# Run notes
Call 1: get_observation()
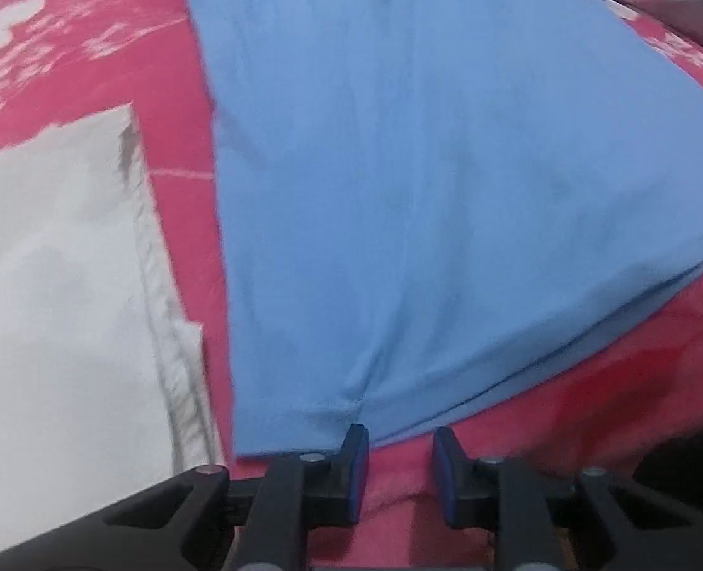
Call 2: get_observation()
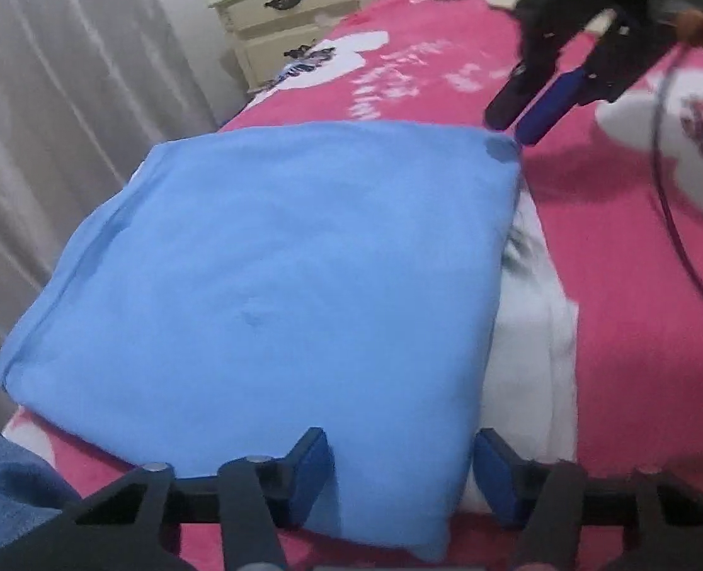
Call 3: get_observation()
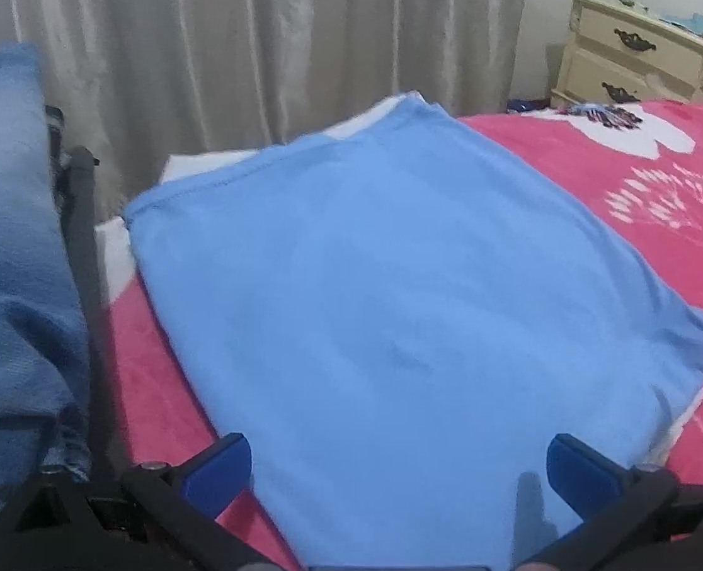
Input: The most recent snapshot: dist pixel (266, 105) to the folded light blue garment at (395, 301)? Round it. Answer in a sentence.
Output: A string stretched from pixel (266, 105) to the folded light blue garment at (395, 301) would measure 44 in.
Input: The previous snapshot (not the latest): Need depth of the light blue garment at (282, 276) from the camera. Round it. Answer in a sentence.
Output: The light blue garment at (282, 276) appears at a camera distance of 10 in.
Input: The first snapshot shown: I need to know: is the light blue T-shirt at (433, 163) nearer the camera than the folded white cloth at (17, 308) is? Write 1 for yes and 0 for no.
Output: 0
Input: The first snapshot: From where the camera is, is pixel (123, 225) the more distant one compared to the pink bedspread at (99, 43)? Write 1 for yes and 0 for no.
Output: 0
